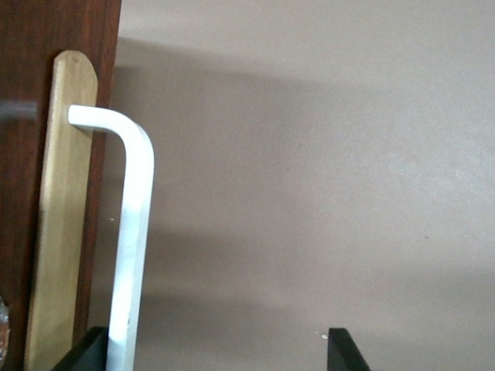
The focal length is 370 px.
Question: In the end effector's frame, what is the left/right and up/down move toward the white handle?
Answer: left 46 millimeters, up 99 millimeters

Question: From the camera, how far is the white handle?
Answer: 137 millimeters

